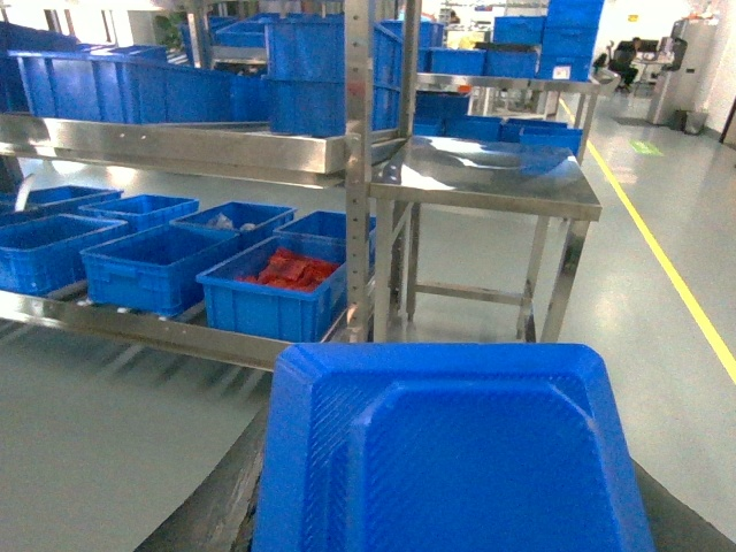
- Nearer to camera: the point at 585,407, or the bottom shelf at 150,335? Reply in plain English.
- Looks like the point at 585,407.
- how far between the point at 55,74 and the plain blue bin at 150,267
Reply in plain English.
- Straight line: 0.524 m.
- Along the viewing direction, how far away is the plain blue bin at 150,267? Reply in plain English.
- Depth: 1.337 m.
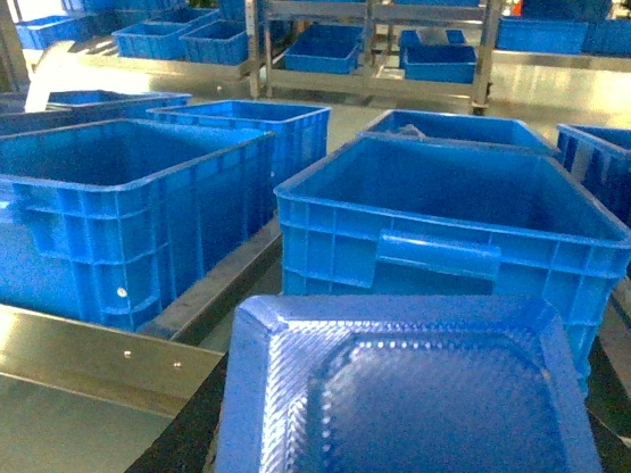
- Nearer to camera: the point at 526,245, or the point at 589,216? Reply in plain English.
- Looks like the point at 526,245.
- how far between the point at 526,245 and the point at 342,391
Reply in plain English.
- Straight line: 0.349 m.
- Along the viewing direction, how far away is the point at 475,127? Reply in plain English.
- Depth: 1.162 m.
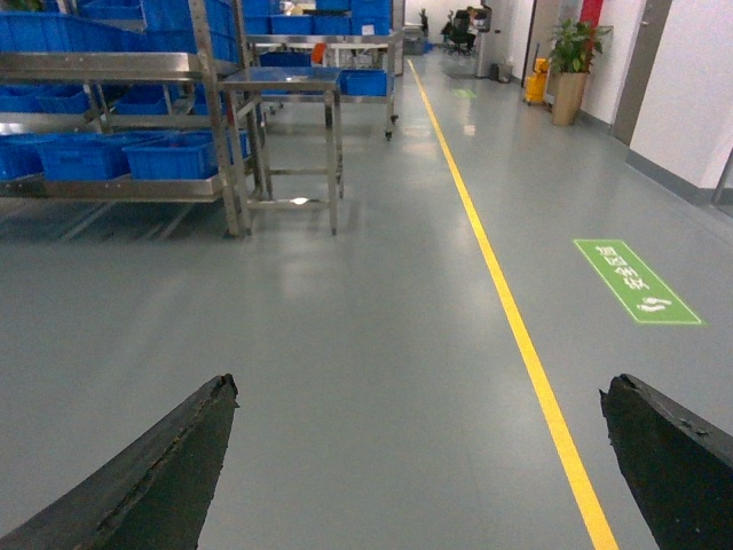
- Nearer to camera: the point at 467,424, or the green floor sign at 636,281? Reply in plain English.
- Looks like the point at 467,424.
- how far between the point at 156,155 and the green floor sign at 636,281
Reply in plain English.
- Straight line: 2.295 m.
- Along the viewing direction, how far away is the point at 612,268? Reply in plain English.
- Depth: 2.212 m.
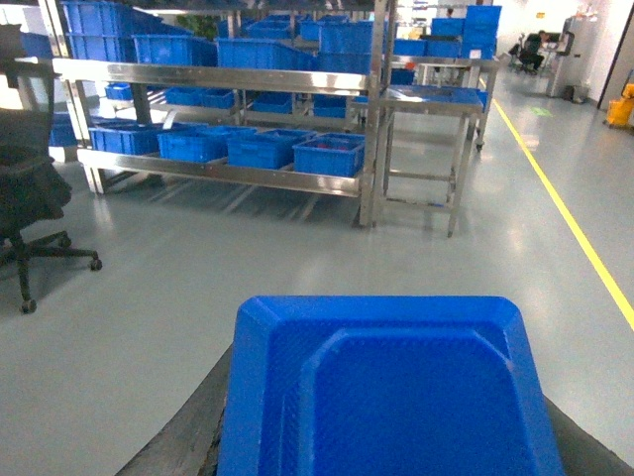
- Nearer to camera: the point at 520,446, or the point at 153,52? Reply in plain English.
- Looks like the point at 520,446.
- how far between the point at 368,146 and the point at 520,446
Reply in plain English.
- Straight line: 2.295 m.
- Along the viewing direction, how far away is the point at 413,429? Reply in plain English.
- Depth: 0.063 m.
